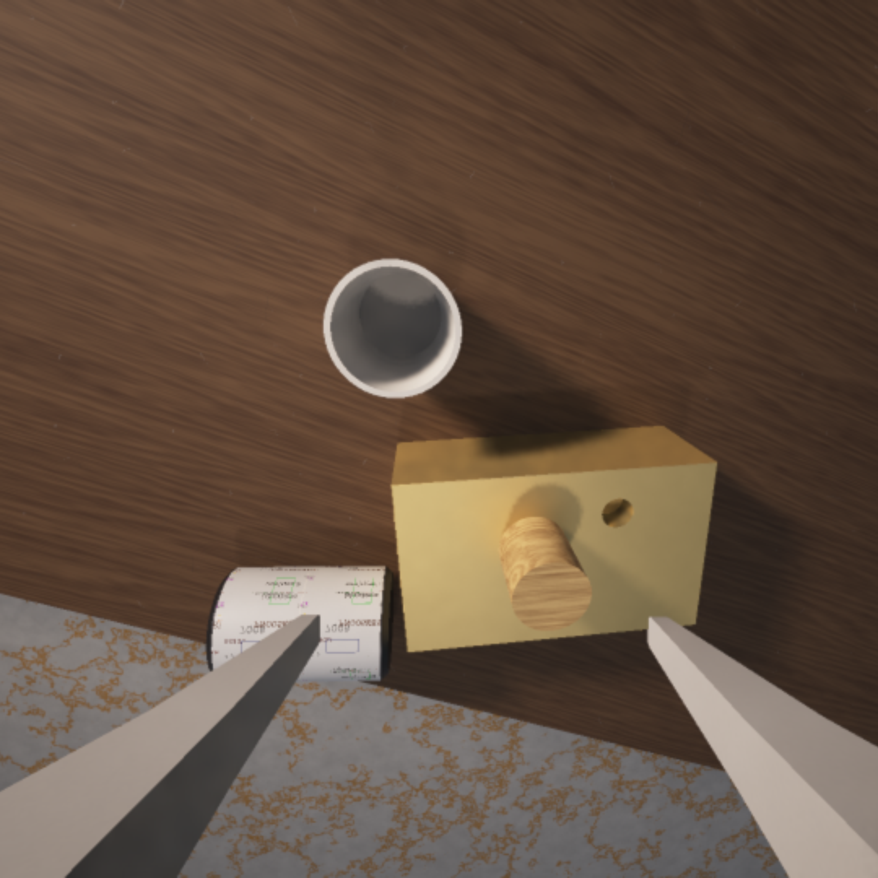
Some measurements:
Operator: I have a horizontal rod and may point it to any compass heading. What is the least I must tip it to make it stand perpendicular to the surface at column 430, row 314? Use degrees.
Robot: 90
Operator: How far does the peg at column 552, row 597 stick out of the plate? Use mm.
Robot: 48
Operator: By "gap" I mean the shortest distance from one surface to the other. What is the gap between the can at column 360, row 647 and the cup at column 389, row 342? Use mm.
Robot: 137
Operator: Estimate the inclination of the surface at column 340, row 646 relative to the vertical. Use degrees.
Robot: 74
